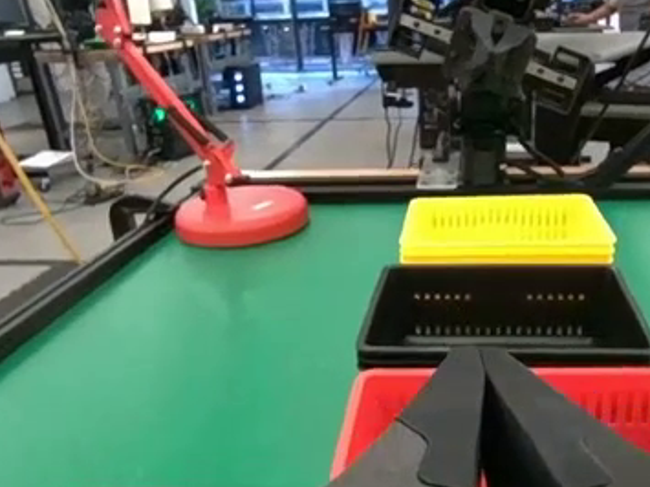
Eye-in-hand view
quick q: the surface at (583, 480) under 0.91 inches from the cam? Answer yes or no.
no
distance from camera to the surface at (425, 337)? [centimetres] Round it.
about 41 centimetres
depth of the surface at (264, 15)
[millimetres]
about 5413 millimetres
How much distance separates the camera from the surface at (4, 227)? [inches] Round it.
about 149 inches
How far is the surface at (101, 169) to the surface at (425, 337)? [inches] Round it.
about 192 inches
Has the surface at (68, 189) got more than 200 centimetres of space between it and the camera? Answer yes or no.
yes
